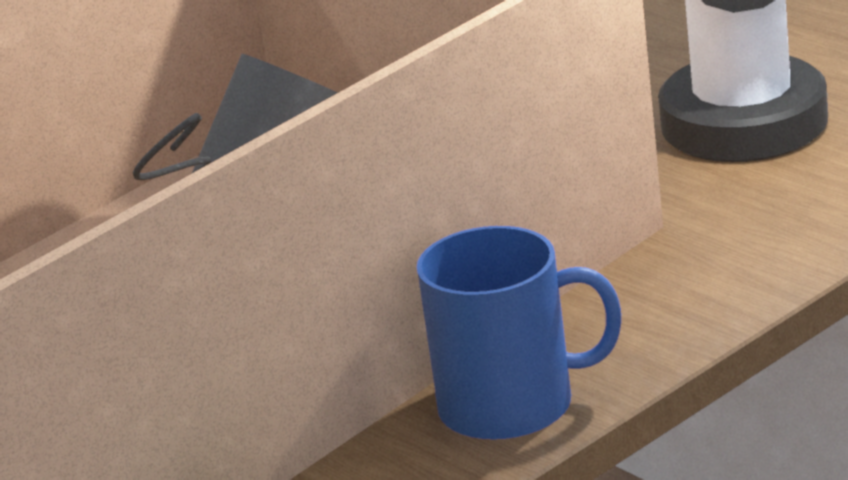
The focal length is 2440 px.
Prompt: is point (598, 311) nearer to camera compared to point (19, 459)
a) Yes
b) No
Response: b

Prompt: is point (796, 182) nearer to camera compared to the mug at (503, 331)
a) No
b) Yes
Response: a

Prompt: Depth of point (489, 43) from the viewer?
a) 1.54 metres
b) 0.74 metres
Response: a

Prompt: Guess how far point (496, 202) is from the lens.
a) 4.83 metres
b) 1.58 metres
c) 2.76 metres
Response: b

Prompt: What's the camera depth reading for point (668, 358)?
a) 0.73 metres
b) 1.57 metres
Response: b

